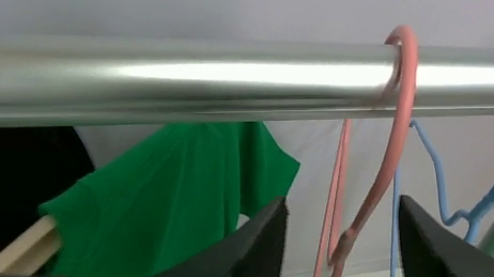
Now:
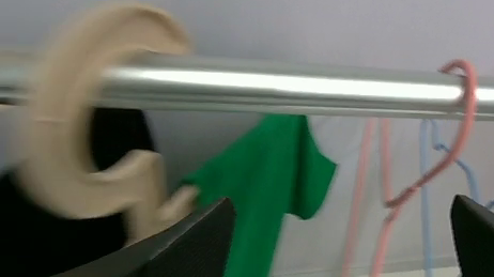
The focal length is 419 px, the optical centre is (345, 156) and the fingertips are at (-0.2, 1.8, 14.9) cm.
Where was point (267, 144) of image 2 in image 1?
[187, 147]
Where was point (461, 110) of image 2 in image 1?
[394, 103]
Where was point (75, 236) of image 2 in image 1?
out of view
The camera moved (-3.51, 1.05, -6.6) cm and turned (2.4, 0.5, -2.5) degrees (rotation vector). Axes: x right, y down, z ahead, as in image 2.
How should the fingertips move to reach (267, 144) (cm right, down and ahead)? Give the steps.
Same point in image 1: (187, 147)
Lens distortion: small
With the camera's turn undone = (187, 147) rotated by (-2.4, -0.5, 2.5) degrees = (183, 158)
Parallax in x = 183 - 267 = -84 px
Pixels from centre = 183 - 345 = -162 px
Depth = (focal length * move right - pixels from centre * move ahead) / parallax = (419 * (-3.51) - (-162) * (-6.6)) / (-84) = (-1470.69 - 1069.2) / (-84) = -2539.89 / (-84) = 30.2 cm
Right of the camera = (x - centre x) * depth / focal length = (267 - 345) * 30.2 / 419 = -5.6 cm
Down from the camera = (y - centre y) * depth / focal length = (144 - 156) * 30.2 / 419 = -0.9 cm
From the fingertips = (right, down, depth) - fingertips = (-5.6, -0.9, 30.2) - (-0.2, 1.8, 14.9) = (-5.4, -2.7, 15.3) cm
Between the fingers? no
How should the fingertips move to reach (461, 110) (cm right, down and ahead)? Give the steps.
Same point in image 1: (394, 103)
Lens distortion: small
With the camera's turn undone = (394, 103) rotated by (-2.4, -0.5, 2.5) degrees = (392, 123)
Parallax in x = 392 - 461 = -69 px
Pixels from centre = 392 - 345 = 47 px
Depth = (focal length * move right - pixels from centre * move ahead) / parallax = (419 * (-3.51) - 47 * (-6.6)) / (-69) = (-1470.69 - (-310.2)) / (-69) = -1160.49 / (-69) = 16.8 cm
Right of the camera = (x - centre x) * depth / focal length = (461 - 345) * 16.8 / 419 = 4.7 cm
Down from the camera = (y - centre y) * depth / focal length = (110 - 156) * 16.8 / 419 = -1.8 cm
From the fingertips = (right, down, depth) - fingertips = (4.7, -1.8, 16.8) - (-0.2, 1.8, 14.9) = (4.9, -3.6, 1.9) cm
Between the fingers? no
